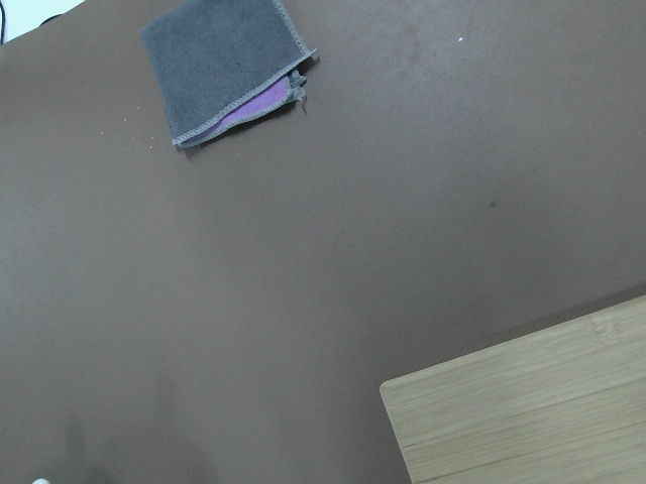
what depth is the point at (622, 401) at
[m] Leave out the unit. 0.273
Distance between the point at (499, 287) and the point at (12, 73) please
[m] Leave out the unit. 0.509
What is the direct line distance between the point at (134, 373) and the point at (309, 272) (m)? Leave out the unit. 0.178
